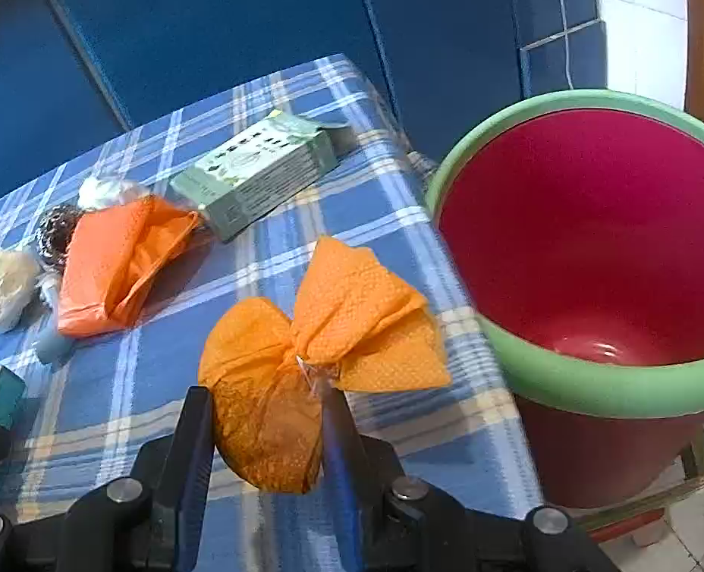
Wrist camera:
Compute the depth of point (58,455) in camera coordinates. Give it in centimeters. 17.3
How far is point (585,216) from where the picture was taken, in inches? 13.7
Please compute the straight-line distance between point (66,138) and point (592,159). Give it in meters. 0.679
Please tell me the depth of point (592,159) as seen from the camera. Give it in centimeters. 31.6
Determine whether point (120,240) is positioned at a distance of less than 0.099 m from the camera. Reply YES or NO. NO
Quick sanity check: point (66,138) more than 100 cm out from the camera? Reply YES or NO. NO
